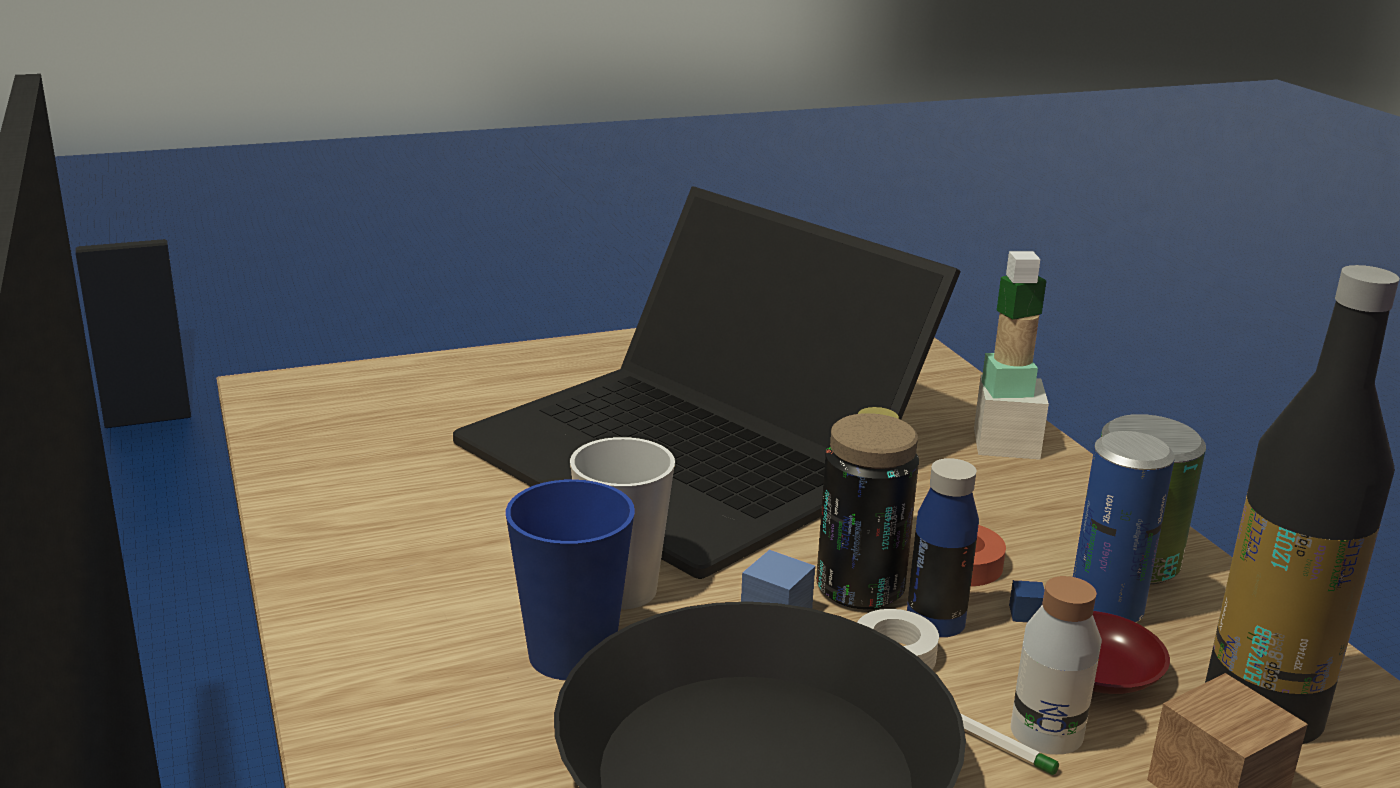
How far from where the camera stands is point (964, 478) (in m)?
0.929

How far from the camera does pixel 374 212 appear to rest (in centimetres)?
431.4

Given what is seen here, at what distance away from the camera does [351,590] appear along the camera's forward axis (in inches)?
39.57

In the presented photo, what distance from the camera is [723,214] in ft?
4.291

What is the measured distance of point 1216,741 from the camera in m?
0.792

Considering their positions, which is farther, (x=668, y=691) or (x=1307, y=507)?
(x=668, y=691)

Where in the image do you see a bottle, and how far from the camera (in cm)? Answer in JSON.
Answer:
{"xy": [945, 547], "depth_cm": 94.3}

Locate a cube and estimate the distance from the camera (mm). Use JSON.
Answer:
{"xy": [1011, 424], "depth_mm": 1214}

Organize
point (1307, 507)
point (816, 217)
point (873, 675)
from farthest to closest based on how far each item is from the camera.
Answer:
point (816, 217), point (873, 675), point (1307, 507)

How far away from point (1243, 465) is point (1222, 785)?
230.3 cm

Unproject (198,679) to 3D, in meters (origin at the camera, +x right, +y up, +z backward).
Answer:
(-0.780, -0.444, -2.168)

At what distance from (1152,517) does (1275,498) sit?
13.2cm

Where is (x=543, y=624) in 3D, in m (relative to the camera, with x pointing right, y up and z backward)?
(-0.101, -0.148, -0.896)

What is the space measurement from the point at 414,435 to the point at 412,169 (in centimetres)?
368.6

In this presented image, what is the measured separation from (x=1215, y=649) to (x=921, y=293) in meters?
0.391

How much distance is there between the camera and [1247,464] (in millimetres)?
2941

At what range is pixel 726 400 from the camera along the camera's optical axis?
1263mm

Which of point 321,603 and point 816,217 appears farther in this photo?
point 816,217

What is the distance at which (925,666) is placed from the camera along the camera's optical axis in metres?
0.866
